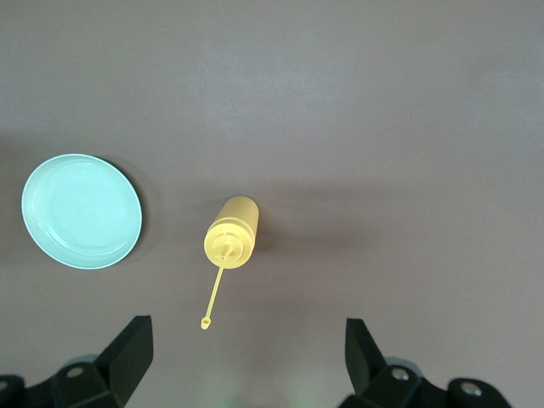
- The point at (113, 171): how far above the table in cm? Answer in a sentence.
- It's 1.7cm up.
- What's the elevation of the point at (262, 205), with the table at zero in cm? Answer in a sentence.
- It's 0.0cm up.
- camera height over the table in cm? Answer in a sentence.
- The camera is at 55.3cm.
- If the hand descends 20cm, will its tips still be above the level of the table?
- Yes.
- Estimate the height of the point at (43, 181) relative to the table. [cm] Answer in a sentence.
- It's 1.6cm up.
